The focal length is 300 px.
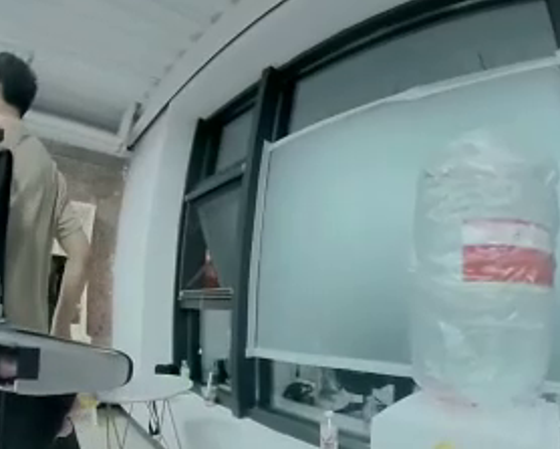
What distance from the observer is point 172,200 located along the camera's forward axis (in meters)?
2.735

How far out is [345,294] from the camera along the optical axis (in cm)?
132.1

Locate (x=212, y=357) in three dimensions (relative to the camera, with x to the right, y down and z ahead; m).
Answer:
(-0.527, 0.912, 2.135)

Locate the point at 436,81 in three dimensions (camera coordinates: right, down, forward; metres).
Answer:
(0.653, -0.702, 1.309)

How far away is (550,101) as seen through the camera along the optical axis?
0.847 m

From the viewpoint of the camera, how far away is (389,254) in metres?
1.194

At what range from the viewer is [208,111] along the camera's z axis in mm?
2867

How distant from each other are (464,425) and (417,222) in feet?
1.179

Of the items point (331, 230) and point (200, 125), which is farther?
point (200, 125)

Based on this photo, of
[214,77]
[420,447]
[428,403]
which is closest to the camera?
[420,447]

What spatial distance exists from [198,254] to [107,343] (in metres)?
1.700

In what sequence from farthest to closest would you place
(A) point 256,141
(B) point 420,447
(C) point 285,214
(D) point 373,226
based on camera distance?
1. (A) point 256,141
2. (C) point 285,214
3. (D) point 373,226
4. (B) point 420,447

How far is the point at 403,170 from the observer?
1.249 metres

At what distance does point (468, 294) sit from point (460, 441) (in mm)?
220

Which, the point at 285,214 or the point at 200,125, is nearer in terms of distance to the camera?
the point at 285,214

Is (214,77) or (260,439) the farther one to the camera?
(214,77)

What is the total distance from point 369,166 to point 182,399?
1.885m

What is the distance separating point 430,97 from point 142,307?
2.350 metres

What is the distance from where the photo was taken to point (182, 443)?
1.544 meters

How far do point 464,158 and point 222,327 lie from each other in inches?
77.66

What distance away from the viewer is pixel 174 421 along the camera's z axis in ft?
5.457

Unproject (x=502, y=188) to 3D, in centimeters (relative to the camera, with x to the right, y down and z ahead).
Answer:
(31.4, -7.4, 38.2)

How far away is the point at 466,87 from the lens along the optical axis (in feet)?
3.708
